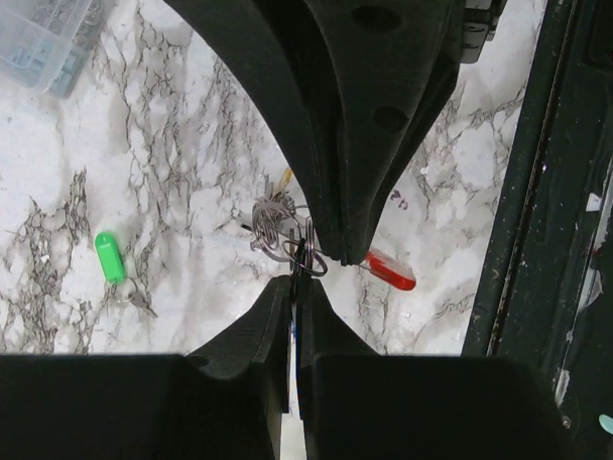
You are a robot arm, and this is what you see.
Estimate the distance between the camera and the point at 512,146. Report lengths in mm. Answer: Approximately 352 mm.
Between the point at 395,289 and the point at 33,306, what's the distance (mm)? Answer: It's about 340 mm.
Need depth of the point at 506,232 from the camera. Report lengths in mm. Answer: Close to 357 mm.
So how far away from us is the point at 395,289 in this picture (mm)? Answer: Approximately 361 mm.
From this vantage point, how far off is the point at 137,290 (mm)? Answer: Depth: 368 mm.
